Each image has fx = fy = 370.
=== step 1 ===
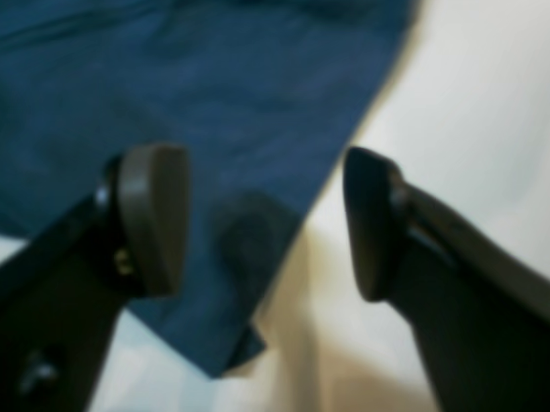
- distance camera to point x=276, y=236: 14 cm
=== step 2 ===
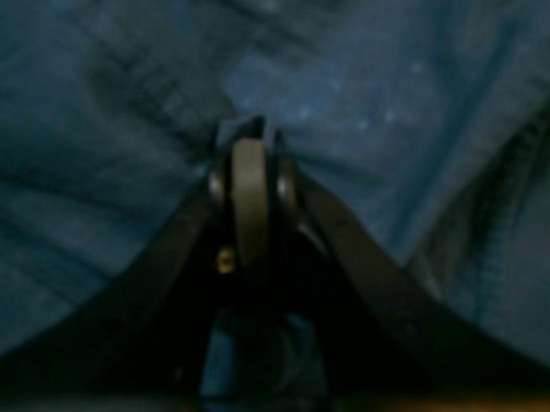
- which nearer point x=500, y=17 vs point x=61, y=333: point x=61, y=333
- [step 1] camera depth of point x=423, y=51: 15 cm
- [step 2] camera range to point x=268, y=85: 11 cm
